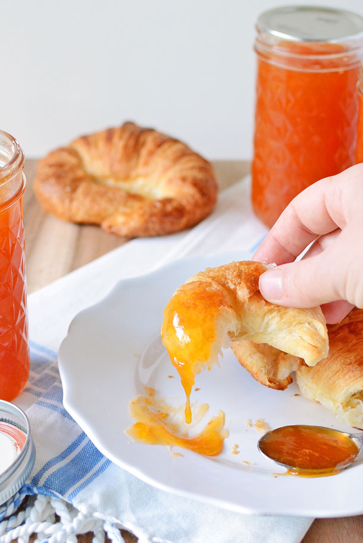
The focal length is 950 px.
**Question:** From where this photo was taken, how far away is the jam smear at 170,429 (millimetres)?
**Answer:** The camera is 455mm from the jam smear at 170,429.

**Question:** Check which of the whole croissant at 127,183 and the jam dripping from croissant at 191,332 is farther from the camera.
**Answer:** I think the whole croissant.

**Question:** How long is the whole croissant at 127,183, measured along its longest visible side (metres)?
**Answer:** Looks like 0.133m.

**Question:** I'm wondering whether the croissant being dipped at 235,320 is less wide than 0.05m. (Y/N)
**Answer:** N

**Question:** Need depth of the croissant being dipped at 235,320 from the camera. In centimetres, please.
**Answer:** I'd estimate 45.1cm.

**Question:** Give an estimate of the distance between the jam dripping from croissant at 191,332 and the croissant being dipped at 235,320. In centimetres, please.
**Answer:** My estimate is 2.9cm.

